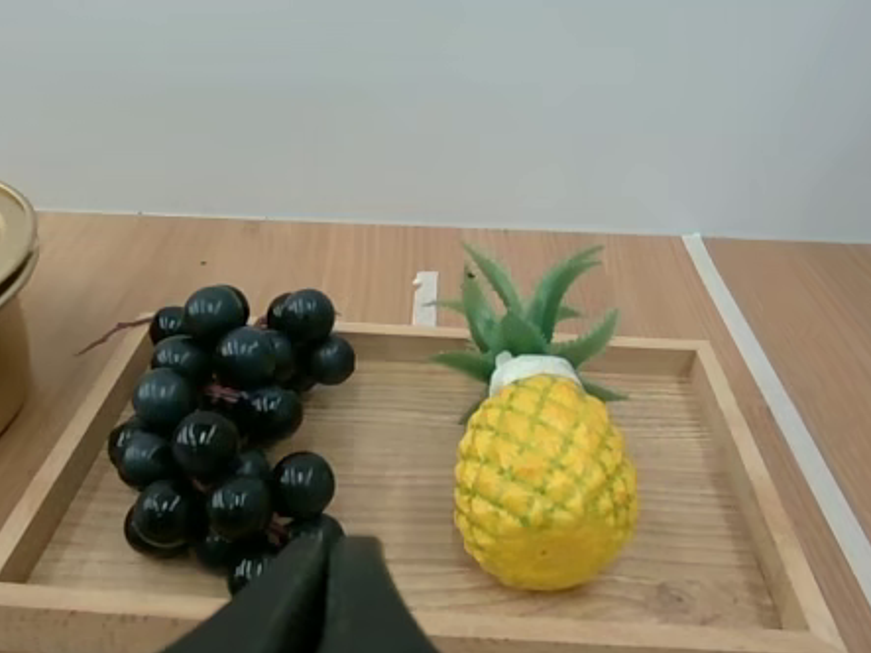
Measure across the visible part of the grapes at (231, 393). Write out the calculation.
Physical size ≈ 10.0 cm
Endpoints: (216, 574), (240, 293)
Size in pixels = √((240 − 216)² + (574 − 293)²) = 282 px
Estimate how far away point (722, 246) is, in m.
0.470
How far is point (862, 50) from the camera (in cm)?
41.6
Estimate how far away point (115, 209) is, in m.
0.494
